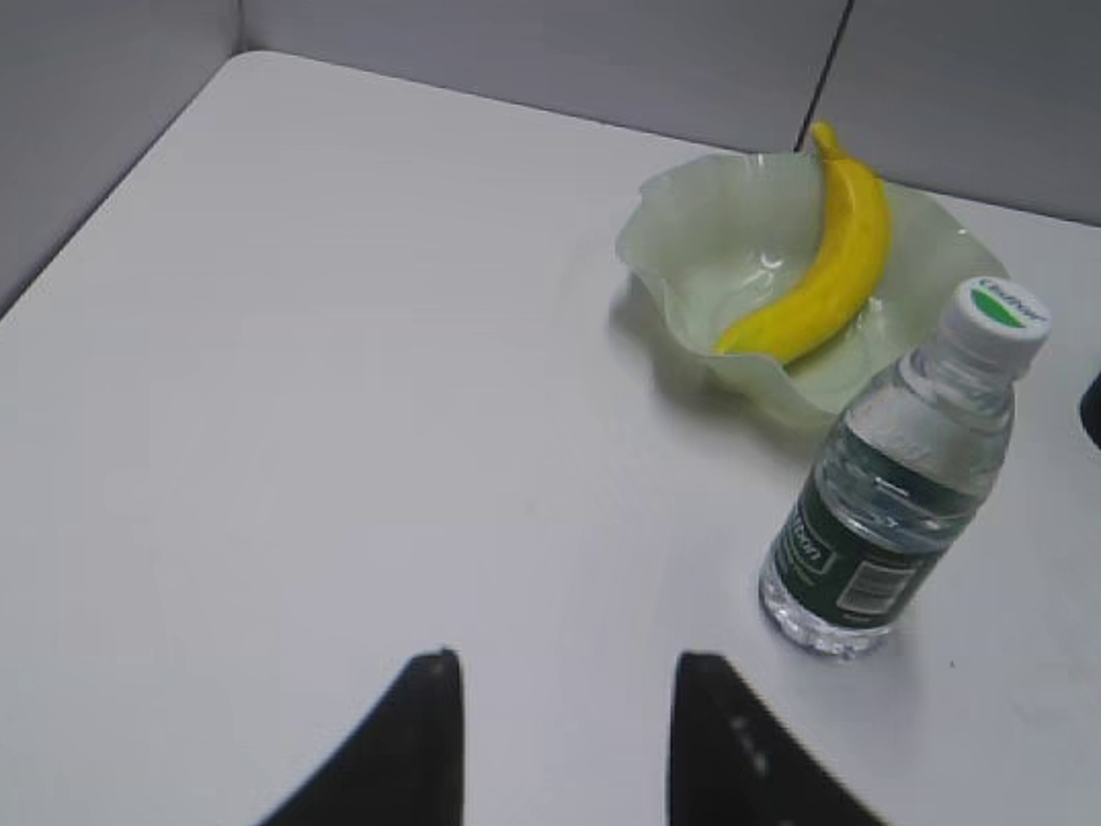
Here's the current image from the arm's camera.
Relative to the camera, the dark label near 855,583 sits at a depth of 38cm.
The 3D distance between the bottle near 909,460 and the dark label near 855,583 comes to 6cm.
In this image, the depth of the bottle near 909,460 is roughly 35cm.
